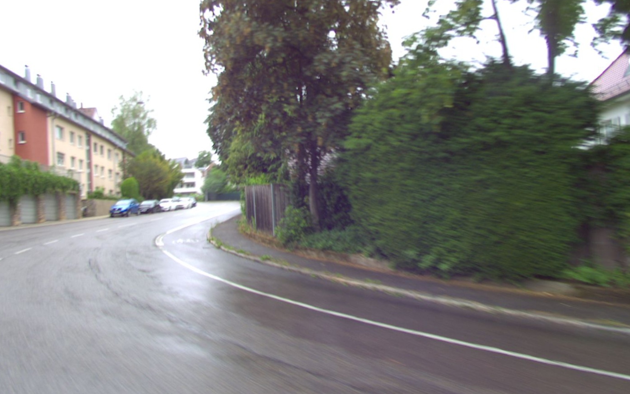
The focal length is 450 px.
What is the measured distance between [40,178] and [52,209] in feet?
11.6

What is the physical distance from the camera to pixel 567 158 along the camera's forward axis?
7714 mm

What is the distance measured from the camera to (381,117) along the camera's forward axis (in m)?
9.76

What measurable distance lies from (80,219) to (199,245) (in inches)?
1054

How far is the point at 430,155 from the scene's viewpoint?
9.11m

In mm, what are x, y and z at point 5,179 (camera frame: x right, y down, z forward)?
(-19697, -1110, 27770)

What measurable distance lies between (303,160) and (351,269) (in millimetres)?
4301

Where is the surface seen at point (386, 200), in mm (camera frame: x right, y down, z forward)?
(1553, 77, 9999)

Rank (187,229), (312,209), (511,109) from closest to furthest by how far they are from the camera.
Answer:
(511,109), (312,209), (187,229)

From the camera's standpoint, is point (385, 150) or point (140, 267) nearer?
point (385, 150)

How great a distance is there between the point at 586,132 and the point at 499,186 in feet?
5.03

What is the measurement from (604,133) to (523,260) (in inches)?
107

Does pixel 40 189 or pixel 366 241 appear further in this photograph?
pixel 40 189

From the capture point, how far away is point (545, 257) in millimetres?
7891

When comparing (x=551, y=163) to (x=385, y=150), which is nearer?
(x=551, y=163)

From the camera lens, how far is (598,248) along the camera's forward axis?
28.3ft

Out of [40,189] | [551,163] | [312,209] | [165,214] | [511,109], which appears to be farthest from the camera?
[165,214]

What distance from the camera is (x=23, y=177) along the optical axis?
29709 millimetres

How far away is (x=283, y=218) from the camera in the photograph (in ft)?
50.6

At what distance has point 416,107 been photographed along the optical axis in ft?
30.7

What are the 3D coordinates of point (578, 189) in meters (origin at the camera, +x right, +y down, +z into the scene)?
(4.41, -0.11, 7.87)

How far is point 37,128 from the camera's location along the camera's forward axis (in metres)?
39.3

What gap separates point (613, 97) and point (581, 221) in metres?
2.33
